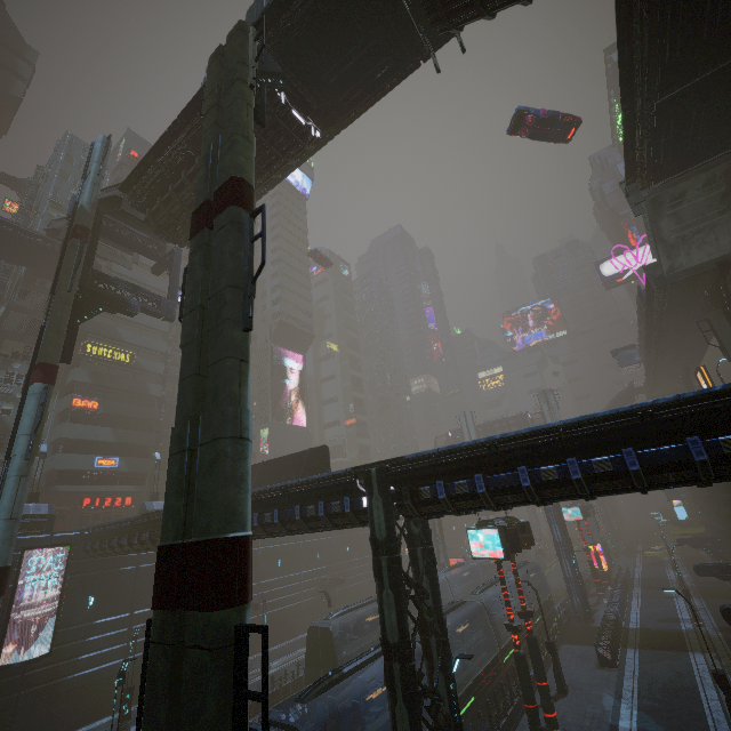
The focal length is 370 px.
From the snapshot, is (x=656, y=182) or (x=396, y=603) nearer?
(x=396, y=603)

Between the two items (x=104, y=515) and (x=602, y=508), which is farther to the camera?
(x=602, y=508)

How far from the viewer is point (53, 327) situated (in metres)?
18.9

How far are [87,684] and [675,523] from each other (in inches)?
3162

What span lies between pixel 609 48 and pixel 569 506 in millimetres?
80528

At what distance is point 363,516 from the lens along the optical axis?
1386 centimetres

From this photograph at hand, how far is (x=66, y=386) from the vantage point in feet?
129

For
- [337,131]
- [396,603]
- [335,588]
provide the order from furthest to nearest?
[335,588] > [337,131] > [396,603]

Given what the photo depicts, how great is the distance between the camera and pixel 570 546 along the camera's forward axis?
1417 inches

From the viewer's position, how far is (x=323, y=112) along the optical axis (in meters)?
18.3

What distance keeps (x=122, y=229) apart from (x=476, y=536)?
31795 mm

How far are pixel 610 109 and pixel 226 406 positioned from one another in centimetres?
10378

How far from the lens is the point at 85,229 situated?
71.4 feet

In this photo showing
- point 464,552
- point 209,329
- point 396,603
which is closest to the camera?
point 209,329

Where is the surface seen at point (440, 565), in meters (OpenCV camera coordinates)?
(8.80, 23.57, 42.97)

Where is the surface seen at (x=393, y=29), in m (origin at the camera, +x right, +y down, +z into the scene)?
(1.19, -14.29, 15.52)

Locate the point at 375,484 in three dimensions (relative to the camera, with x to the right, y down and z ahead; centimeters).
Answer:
(36, 447, 1370)

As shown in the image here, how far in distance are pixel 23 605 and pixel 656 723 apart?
120ft

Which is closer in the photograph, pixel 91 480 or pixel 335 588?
pixel 91 480

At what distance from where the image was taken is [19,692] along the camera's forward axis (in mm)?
22438

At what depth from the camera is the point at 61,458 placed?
35.2 metres

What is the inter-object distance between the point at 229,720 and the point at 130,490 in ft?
136

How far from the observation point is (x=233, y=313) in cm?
834
